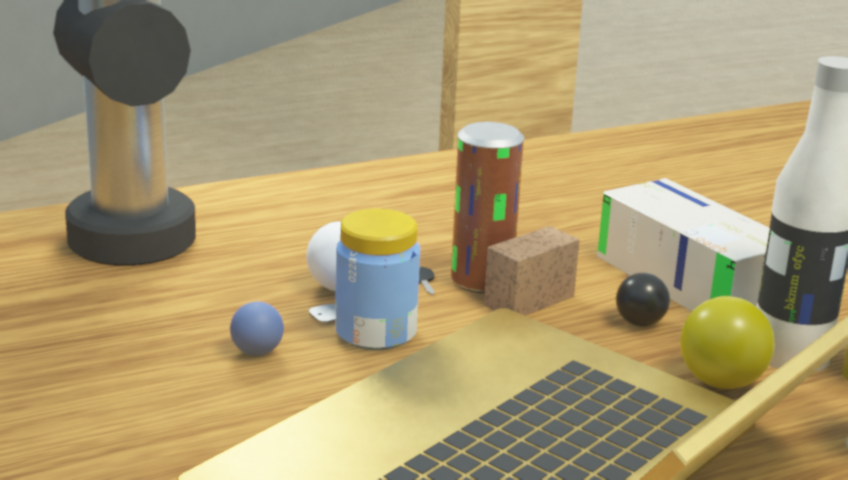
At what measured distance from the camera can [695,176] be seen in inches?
52.95

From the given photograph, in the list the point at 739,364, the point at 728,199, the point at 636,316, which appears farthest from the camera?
the point at 728,199

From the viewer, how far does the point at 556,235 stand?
105.7cm

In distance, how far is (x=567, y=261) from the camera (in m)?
1.05

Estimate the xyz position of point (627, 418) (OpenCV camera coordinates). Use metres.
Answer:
(0.138, 0.121, 0.878)

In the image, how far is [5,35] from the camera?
11.789 feet

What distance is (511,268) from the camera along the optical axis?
3.336 feet

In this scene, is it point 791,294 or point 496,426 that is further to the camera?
point 791,294

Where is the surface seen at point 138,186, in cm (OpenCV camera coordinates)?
(-24.0, -4.5, 109.1)

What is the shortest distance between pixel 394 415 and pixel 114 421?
0.19 meters

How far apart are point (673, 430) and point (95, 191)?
531 millimetres

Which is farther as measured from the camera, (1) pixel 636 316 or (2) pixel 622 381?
(1) pixel 636 316

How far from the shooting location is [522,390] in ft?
2.98

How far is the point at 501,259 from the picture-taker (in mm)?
1023

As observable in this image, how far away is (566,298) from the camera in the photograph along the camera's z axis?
3.503ft

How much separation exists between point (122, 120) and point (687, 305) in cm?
48.7

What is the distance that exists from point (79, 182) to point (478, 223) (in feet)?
8.38
